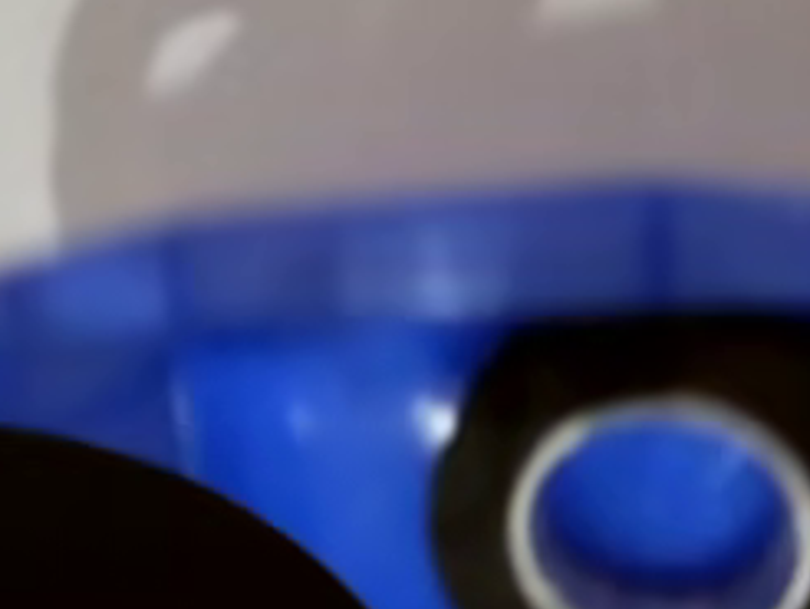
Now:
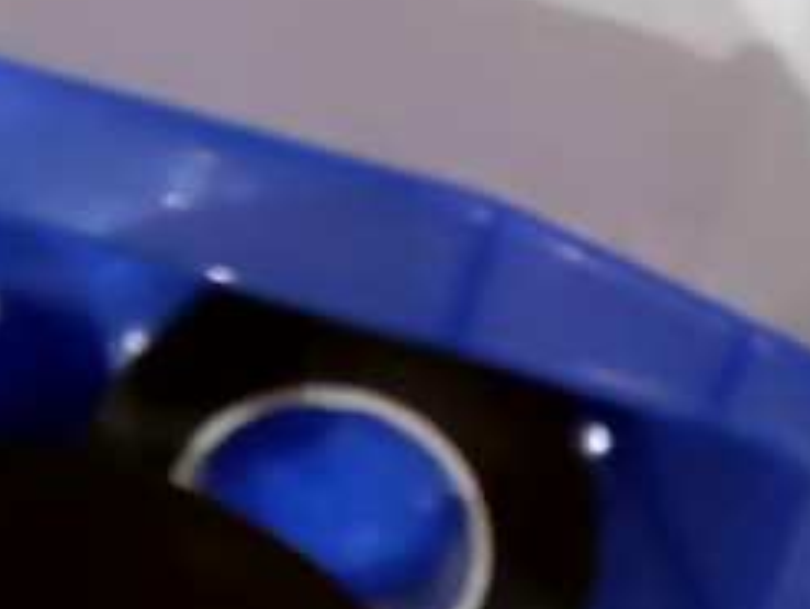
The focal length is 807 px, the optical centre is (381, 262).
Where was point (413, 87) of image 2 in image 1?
[529, 81]
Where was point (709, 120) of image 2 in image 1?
[801, 0]
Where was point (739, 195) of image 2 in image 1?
out of view
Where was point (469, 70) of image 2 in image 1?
[571, 48]
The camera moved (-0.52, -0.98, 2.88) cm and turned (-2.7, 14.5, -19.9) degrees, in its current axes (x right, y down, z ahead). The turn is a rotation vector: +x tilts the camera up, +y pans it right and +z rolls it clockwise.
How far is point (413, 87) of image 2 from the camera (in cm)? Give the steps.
Same point in image 1: (529, 81)
Lens distortion: small
Corrected for the turn = (529, 81) rotated by (2.7, -14.5, 19.9) degrees = (386, 72)
Parallax in x = 386 - 413 = -27 px
Pixels from centre = 386 - 381 = 5 px
Depth = (focal length × move right - pixels from centre × move ahead) / parallax = (807 × (-0.52) - 5 × 2.88) / (-27) = (-419.64 - 14.4) / (-27) = -434.04 / (-27) = 16.1 cm
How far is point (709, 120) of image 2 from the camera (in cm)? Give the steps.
Same point in image 1: (801, 0)
Lens distortion: small
Corrected for the turn = (801, 0) rotated by (2.7, -14.5, 19.9) degrees = (636, 99)
Parallax in x = 636 - 709 = -73 px
Pixels from centre = 636 - 381 = 255 px
Depth = (focal length × move right - pixels from centre × move ahead) / parallax = (807 × (-0.52) - 255 × 2.88) / (-73) = (-419.64 - 734.4) / (-73) = -1154.04 / (-73) = 15.8 cm
